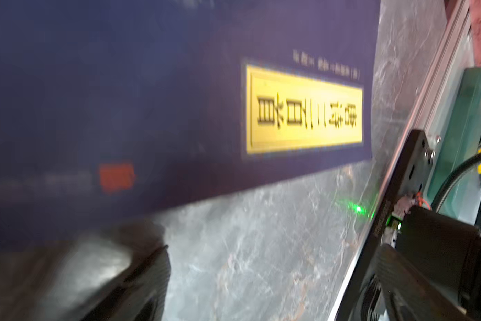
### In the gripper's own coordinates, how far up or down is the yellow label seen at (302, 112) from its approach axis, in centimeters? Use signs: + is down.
-3.2

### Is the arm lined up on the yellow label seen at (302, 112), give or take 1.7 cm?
no

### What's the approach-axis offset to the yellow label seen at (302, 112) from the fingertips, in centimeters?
6.6

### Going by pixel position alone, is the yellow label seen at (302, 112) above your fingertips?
yes

